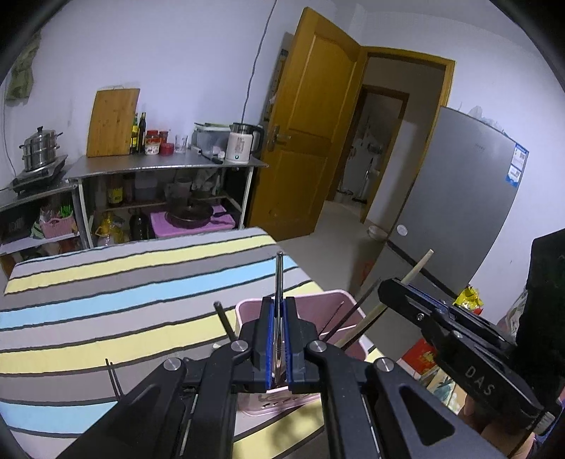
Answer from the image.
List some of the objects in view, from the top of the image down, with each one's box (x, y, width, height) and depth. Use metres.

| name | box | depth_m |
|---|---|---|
| dark glass bottle | [137, 112, 9, 42] | 1.002 |
| dark glass bottle | [130, 113, 8, 41] | 1.012 |
| white electric kettle | [225, 123, 39, 41] | 1.103 |
| clear plastic container | [195, 123, 36, 32] | 1.196 |
| clear plastic container | [135, 172, 23, 29] | 1.163 |
| black frying pan | [165, 202, 64, 27] | 1.236 |
| dark glass bottle | [129, 209, 20, 31] | 1.260 |
| pink plastic basket | [236, 290, 137, 126] | 0.273 |

